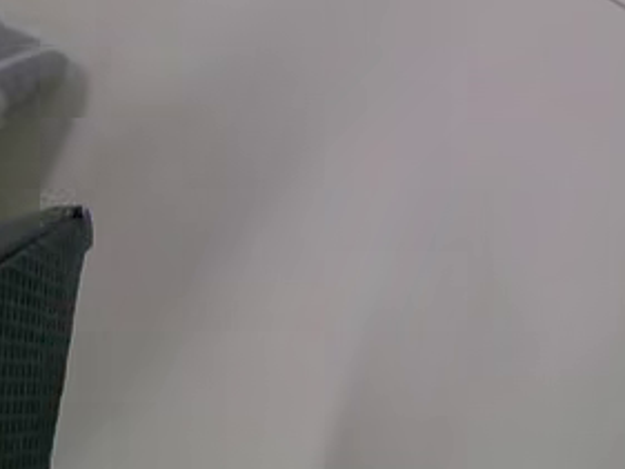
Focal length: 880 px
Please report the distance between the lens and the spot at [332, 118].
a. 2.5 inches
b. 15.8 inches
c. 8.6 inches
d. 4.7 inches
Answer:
c.
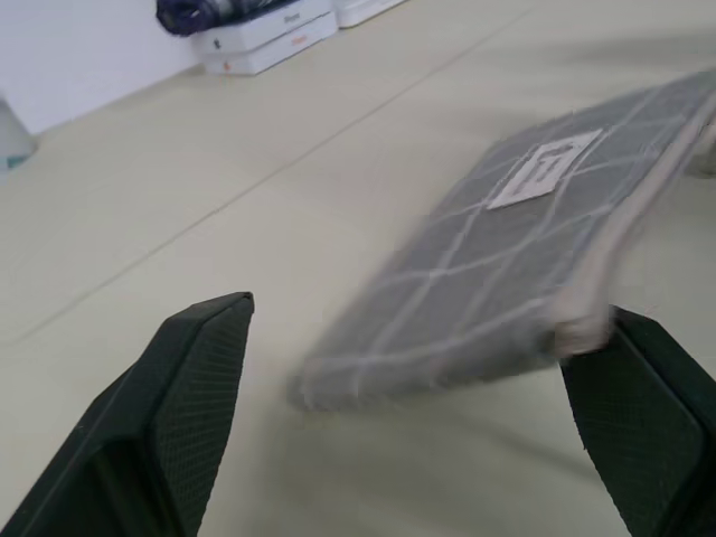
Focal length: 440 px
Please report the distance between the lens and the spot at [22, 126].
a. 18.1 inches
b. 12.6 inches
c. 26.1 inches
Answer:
a.
